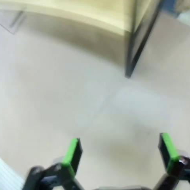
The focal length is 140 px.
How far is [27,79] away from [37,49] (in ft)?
0.297

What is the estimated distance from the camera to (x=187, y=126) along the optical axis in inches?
10.56

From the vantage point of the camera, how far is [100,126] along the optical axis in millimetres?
311

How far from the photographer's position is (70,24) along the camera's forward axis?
1.177ft

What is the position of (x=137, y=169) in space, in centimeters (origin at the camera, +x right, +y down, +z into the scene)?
(9.5, 16.9, 28.0)

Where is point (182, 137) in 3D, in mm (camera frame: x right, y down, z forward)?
(197, 95, 268)

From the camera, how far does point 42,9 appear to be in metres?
0.184

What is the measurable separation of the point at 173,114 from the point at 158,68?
0.360 feet

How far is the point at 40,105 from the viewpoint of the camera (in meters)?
0.348

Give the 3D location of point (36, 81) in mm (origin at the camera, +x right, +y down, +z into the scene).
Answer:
(-156, -36, 358)

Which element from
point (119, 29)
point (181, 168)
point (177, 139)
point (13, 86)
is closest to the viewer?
point (181, 168)

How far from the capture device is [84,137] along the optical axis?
1.034ft

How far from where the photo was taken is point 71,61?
0.344m

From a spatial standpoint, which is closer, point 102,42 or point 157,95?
point 157,95

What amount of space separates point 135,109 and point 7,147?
0.387 m

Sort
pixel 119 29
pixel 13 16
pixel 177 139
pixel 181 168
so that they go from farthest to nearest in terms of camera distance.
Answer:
1. pixel 13 16
2. pixel 177 139
3. pixel 119 29
4. pixel 181 168

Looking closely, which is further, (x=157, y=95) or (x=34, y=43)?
(x=34, y=43)

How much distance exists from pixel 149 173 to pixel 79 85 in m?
0.264

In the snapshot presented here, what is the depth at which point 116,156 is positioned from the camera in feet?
0.967

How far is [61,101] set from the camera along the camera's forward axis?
33.7cm

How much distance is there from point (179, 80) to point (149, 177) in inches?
9.28

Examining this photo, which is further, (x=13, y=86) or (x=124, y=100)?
(x=13, y=86)

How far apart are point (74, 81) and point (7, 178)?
0.601 metres
